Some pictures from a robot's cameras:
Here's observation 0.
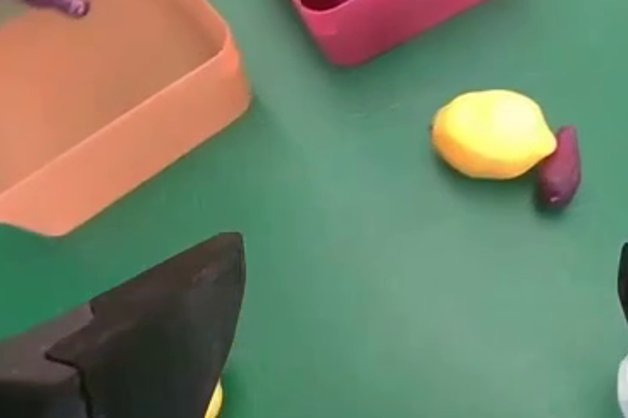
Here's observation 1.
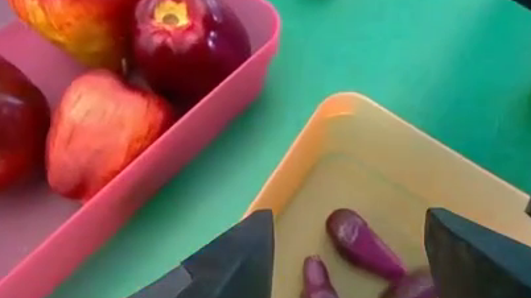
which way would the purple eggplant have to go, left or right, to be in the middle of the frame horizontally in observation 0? left
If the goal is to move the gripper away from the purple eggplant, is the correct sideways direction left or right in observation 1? left
